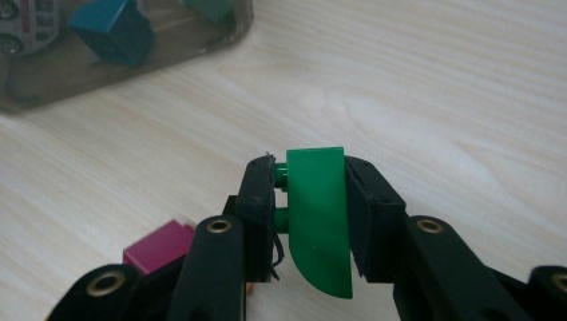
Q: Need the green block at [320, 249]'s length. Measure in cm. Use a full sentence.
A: Lengthwise, the green block at [320, 249] comes in at around 4.6 cm.
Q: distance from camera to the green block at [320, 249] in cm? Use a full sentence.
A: The distance from the camera to the green block at [320, 249] comes out to 9.3 cm.
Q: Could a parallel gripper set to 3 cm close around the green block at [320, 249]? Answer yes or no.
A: Yes.
